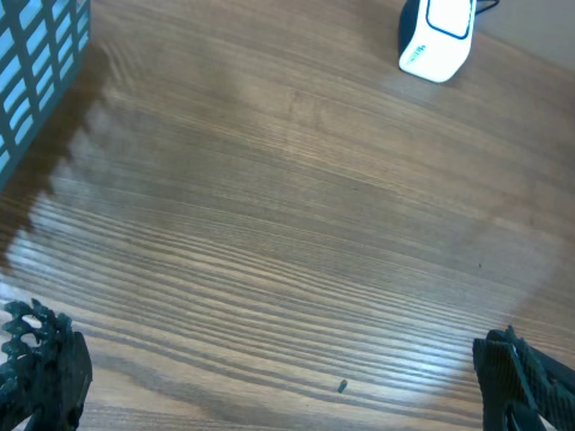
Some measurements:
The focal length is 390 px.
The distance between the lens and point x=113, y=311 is 321 mm.
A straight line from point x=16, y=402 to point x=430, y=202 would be 474 mm long.
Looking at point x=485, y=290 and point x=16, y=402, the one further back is point x=485, y=290.
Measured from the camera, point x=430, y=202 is 484 mm away.
